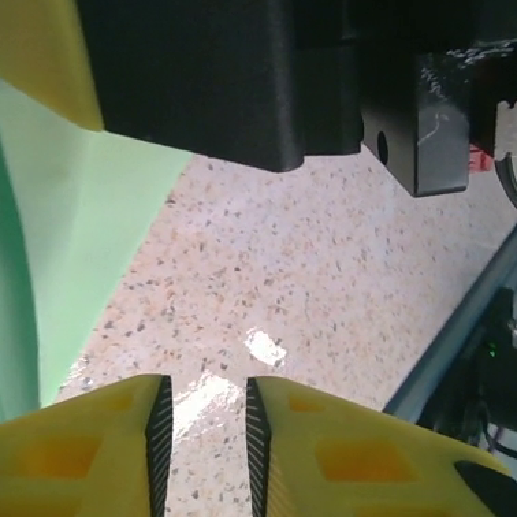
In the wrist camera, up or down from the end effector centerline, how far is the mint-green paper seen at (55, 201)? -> You need 11 mm up.
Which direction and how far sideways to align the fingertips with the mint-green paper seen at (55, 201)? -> Around 40 mm to the left.
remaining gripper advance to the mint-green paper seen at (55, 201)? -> Approximately 55 mm.
